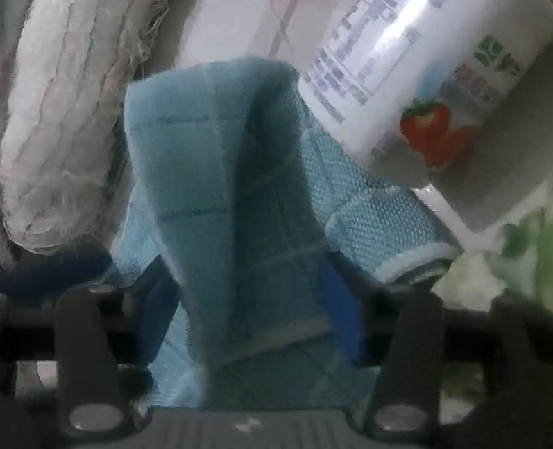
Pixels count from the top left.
The actual distance between point (547, 96) and point (223, 379) is close to 125 mm.
The camera's distance to point (73, 1) comes out to 232 mm.
Looking through the camera, point (81, 384) is about 66 mm away.
